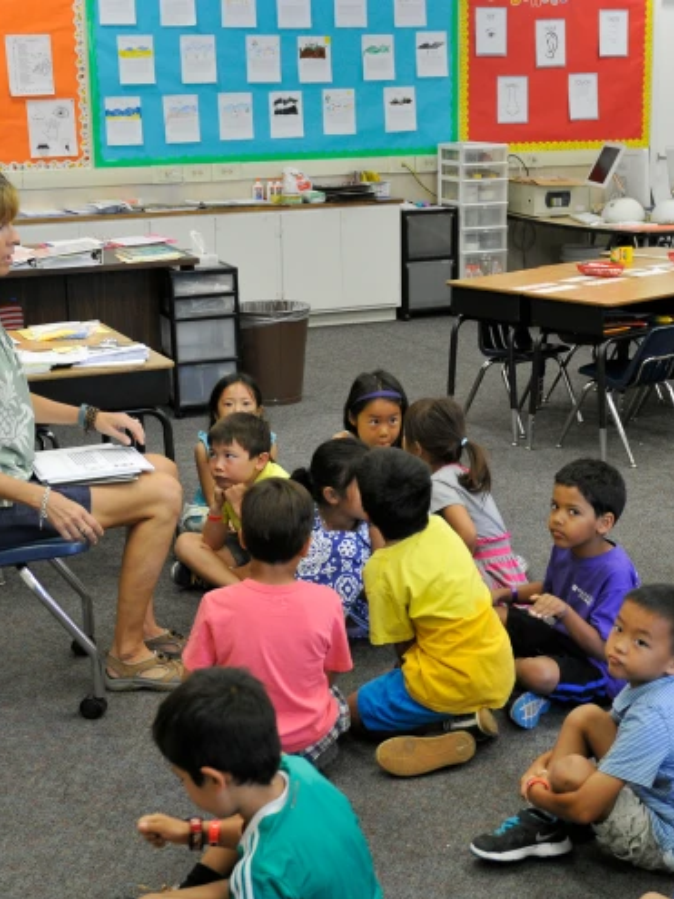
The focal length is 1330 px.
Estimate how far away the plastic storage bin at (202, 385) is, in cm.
631.2
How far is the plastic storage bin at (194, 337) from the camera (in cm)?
626.6
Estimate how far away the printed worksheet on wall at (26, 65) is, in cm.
764.5
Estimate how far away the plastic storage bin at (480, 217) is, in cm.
870.3
